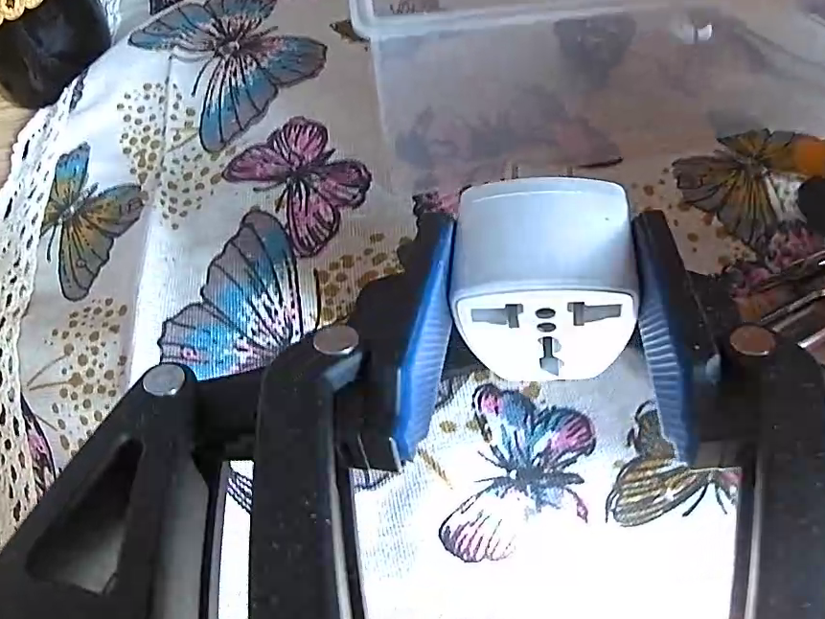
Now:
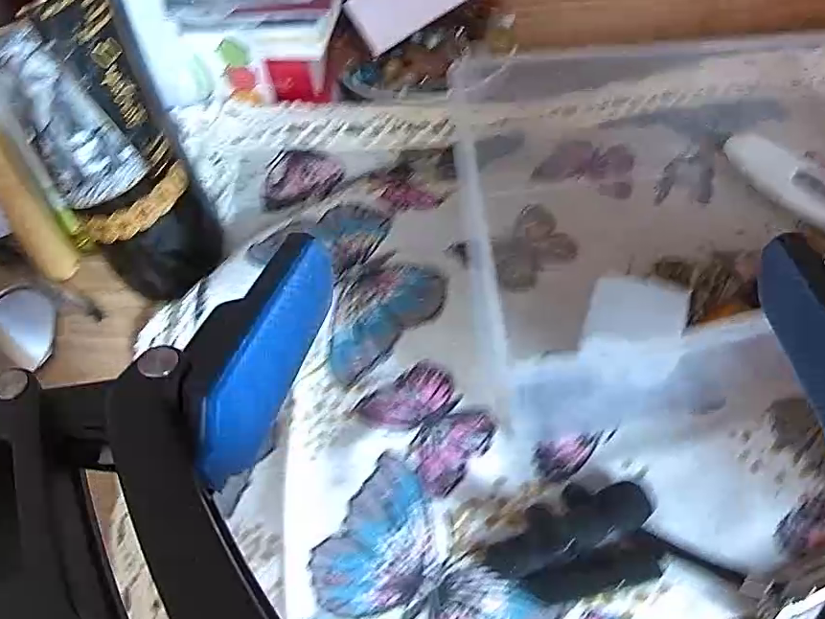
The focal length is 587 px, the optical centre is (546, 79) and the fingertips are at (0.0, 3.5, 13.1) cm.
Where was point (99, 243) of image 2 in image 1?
out of view
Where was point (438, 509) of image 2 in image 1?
[306, 267]
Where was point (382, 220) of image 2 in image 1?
[266, 3]
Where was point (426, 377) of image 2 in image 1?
[300, 130]
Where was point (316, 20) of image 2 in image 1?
out of view
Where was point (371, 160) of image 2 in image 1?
out of view
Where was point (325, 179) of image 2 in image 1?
out of view
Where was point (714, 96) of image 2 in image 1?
out of view
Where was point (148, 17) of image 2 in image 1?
out of view
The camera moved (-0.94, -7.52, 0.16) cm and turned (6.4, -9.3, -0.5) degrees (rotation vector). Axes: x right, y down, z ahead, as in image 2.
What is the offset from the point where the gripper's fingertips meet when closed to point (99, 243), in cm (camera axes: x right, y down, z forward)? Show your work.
Same point in image 1: out of view, so can't triangulate
Estimated depth ≈ 19.8 cm
Right of the camera ≈ -20.0 cm
Down from the camera ≈ 7.3 cm
Offset = (right, down, depth) - fingertips = (-20.0, 7.3, 19.8) - (0.0, 3.5, 13.1) = (-20.0, 3.8, 6.7) cm
Between the fingers? no
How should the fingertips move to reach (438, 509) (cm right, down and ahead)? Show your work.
Same point in image 1: (306, 267)
Lens distortion: too large to triangulate
Estimated depth ≈ 16.2 cm
Right of the camera ≈ -3.8 cm
Down from the camera ≈ 15.0 cm
Offset = (right, down, depth) - fingertips = (-3.8, 15.0, 16.2) - (0.0, 3.5, 13.1) = (-3.8, 11.5, 3.1) cm
Between the fingers? no
